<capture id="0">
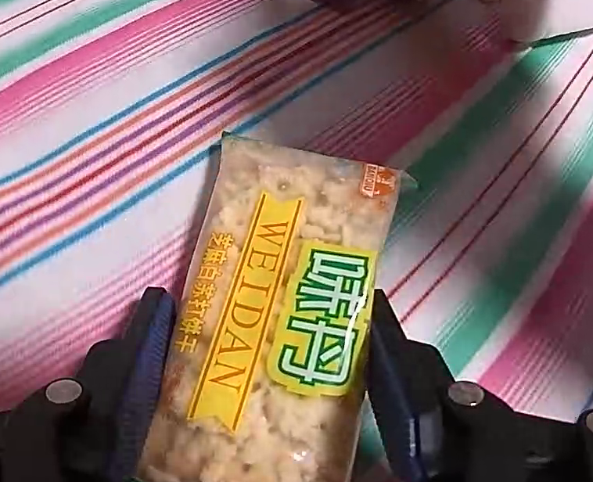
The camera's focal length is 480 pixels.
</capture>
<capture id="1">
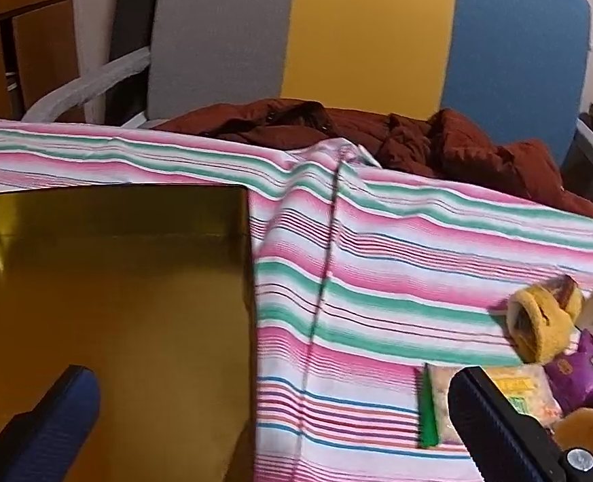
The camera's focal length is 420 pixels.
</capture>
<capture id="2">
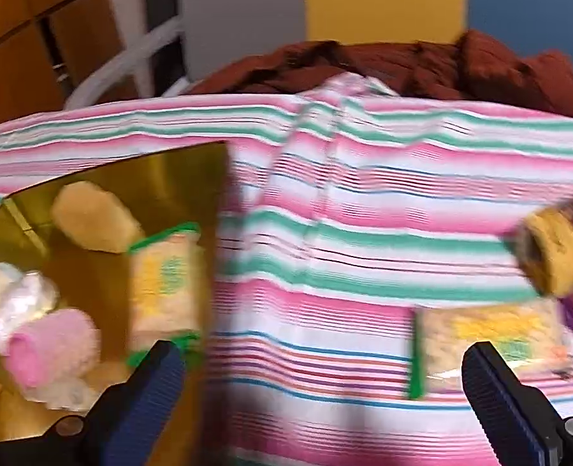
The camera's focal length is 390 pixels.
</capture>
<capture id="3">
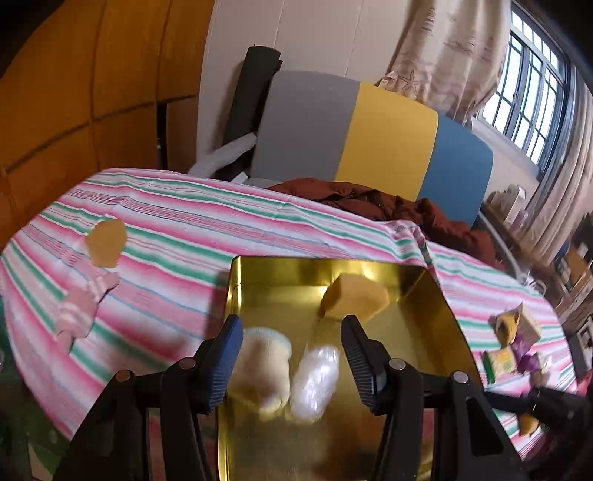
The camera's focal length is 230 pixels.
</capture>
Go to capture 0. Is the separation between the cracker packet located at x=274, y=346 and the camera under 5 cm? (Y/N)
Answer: N
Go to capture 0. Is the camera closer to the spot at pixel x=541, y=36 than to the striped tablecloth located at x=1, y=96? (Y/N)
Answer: N
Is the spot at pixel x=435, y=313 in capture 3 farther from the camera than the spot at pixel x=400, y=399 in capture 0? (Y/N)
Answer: Y
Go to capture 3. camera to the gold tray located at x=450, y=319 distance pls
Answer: 22.9 cm
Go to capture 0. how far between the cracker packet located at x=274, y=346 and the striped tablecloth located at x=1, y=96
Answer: 13.3 cm
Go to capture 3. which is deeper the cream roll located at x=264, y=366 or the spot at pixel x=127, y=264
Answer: the spot at pixel x=127, y=264
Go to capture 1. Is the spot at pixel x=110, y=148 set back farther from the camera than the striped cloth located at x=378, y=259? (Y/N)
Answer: Y
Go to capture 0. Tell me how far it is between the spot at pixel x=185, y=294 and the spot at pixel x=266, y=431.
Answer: 3.8 cm
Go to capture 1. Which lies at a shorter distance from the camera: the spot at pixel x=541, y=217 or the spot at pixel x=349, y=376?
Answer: the spot at pixel x=349, y=376
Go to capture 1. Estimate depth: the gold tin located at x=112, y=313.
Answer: 27.6 cm
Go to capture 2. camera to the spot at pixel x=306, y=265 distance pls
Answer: 27.1 cm
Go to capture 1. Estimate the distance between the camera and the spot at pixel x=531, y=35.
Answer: 77.0 cm
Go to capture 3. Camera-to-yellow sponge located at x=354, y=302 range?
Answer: 23.4 cm
